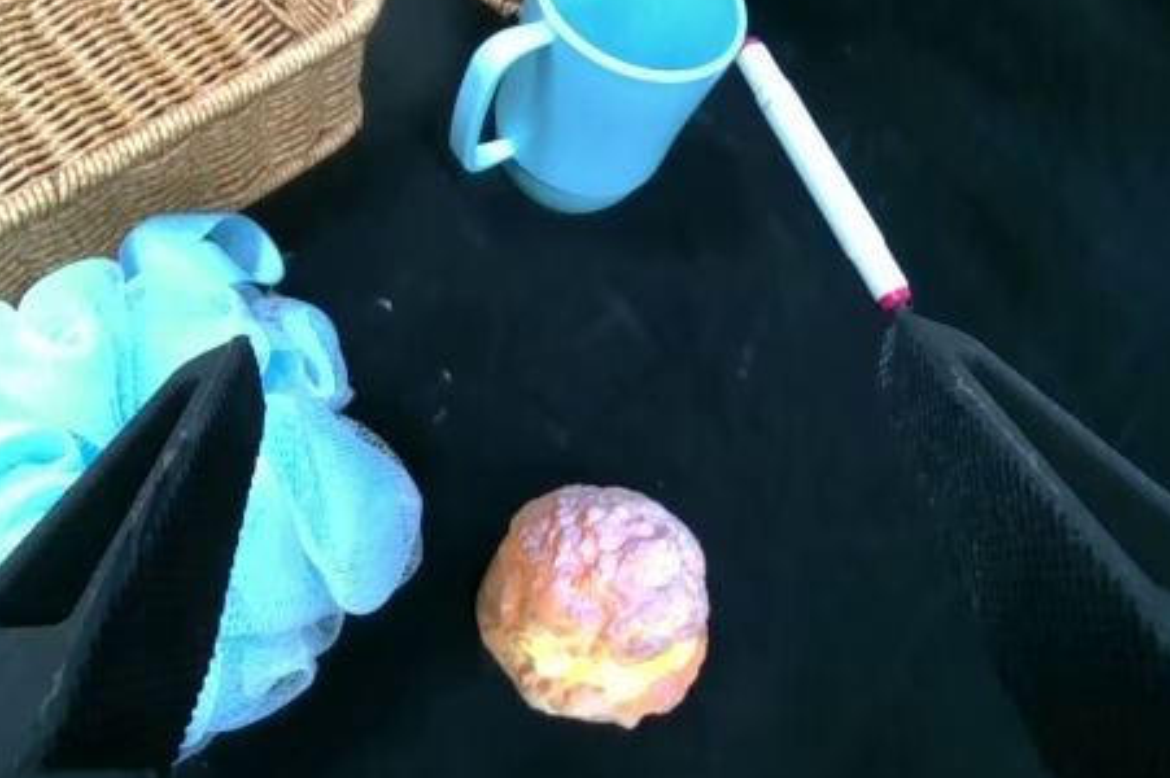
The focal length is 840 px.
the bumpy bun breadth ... 0.074m
